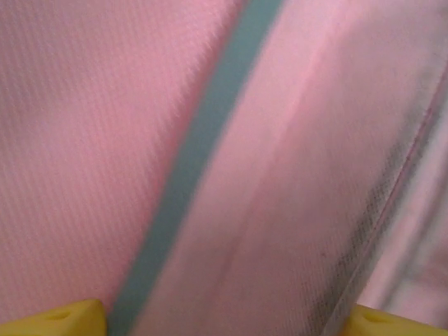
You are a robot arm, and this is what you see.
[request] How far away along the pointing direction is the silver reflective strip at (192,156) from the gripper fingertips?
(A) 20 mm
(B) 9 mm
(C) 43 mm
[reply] A
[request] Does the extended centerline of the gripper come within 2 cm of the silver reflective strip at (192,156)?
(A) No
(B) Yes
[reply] A
